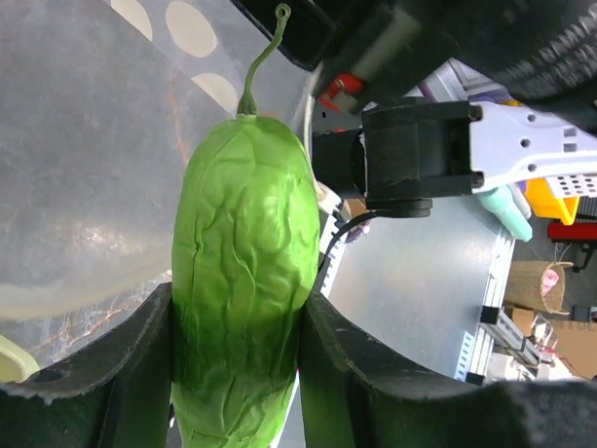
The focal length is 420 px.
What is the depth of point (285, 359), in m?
0.116
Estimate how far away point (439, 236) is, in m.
0.592
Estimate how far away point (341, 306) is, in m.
0.453
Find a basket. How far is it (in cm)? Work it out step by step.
Location: (527, 272)
Edge pixels: (536, 310), (540, 261)
Apparent span = √((540 - 536)² + (310 - 261)²) = 49 px
Real span ≈ 30.8 cm
Depth = focal length × real span / apparent span = 420 × 30.8 / 49 = 264.0 cm
